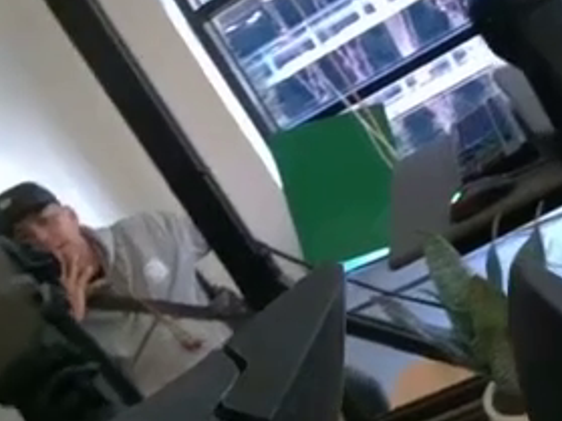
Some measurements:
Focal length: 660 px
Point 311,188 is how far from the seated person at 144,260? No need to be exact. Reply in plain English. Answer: From the seated person at 144,260 to point 311,188 it is 192 cm.
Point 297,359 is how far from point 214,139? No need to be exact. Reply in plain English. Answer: From point 214,139 to point 297,359 it is 352 cm.
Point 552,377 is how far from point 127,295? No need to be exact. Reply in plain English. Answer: From point 127,295 to point 552,377 it is 163 cm.
